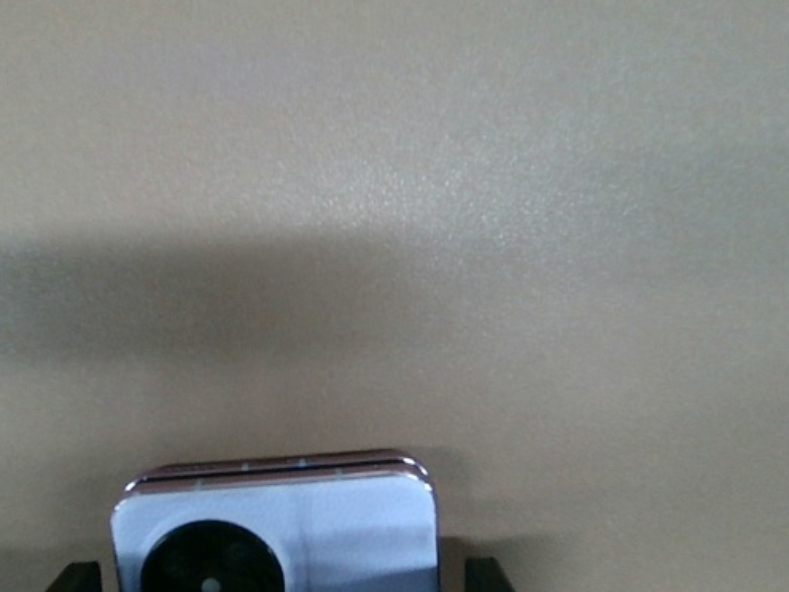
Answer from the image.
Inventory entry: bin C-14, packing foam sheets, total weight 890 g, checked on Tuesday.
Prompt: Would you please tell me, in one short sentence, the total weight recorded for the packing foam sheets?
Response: The recorded total weight is 890 g.

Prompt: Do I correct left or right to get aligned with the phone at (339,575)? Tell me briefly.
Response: Pretty sure it's right.

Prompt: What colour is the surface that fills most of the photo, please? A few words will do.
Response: Beige to greyish brown

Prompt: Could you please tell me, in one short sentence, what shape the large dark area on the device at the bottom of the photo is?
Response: The large dark area is round, though its lower part is cut off by the photo's edge.

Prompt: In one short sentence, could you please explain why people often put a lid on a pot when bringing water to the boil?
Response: A lid keeps the heat in, so the water boils sooner and less energy is used.

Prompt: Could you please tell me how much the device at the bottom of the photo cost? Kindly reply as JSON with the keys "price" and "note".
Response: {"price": null, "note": "I'm sorry, but the price can't be told from the photo."}

